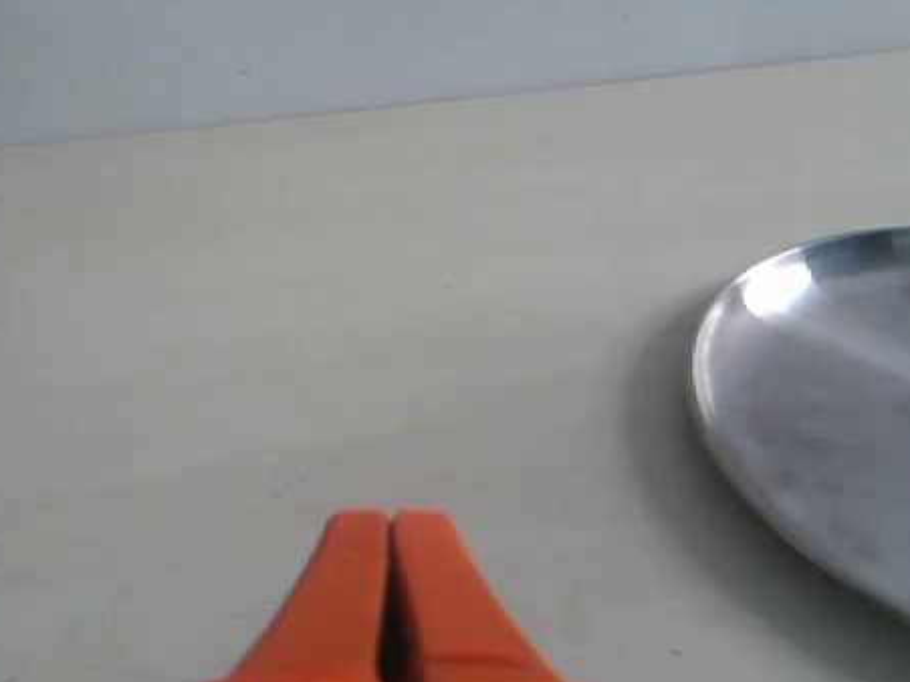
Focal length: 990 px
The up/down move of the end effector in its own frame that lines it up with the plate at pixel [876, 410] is 9.6 cm down.
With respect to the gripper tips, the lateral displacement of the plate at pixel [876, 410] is 18.8 cm to the right.
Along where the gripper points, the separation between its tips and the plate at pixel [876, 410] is 25.1 cm.
